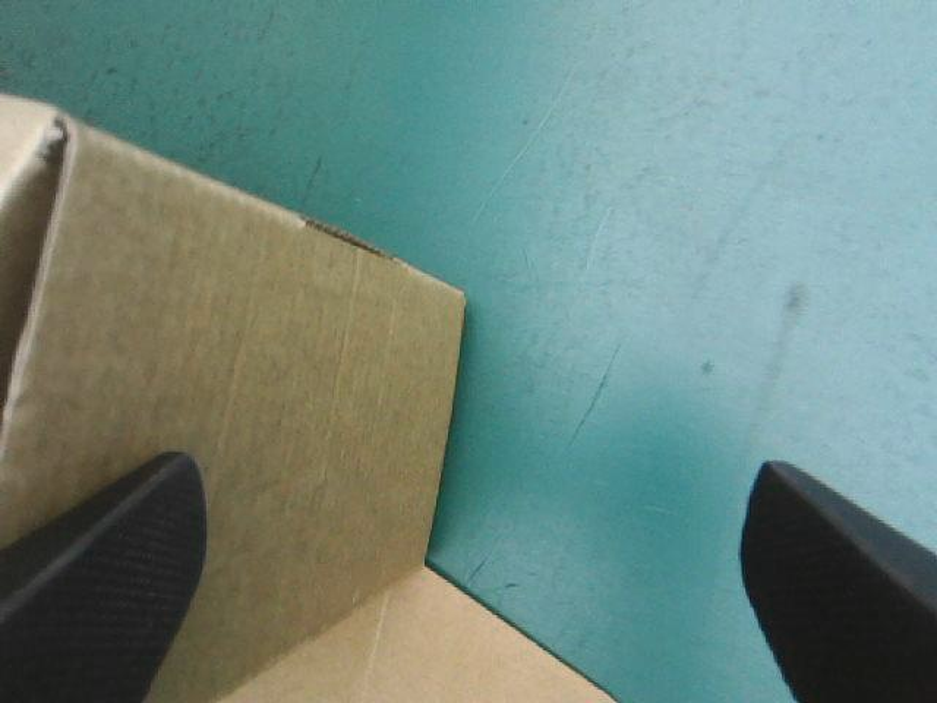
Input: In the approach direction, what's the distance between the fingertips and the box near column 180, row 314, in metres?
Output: That'd be 0.008 m.
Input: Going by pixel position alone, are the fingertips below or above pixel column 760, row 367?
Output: In the photo, the fingertips are below pixel column 760, row 367.
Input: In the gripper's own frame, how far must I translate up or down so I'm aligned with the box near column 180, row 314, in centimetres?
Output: You'd move 3.2 cm up.
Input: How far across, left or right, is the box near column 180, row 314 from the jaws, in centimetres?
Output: 4.8 cm to the left.
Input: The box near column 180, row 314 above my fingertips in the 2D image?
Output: Yes.
